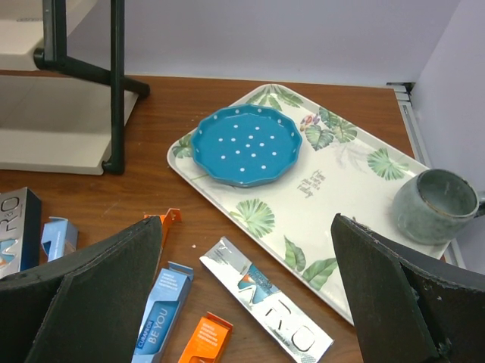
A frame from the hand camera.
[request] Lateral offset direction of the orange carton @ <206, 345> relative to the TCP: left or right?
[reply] Left, I think.
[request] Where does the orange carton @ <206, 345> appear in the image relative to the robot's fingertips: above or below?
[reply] In the image, the orange carton @ <206, 345> is below the robot's fingertips.
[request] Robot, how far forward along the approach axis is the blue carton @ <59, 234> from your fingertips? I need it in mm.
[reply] Something like 131 mm.
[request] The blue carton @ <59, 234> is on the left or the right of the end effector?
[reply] Left, as far as I can tell.
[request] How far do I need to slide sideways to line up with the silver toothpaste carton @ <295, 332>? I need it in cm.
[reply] Roughly 5.6 cm to the right for the silver toothpaste carton @ <295, 332>.
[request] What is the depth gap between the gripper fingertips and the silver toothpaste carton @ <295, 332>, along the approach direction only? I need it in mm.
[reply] Estimated 6 mm.
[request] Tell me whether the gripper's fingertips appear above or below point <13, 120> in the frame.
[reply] The gripper's fingertips appear below point <13, 120> in the frame.
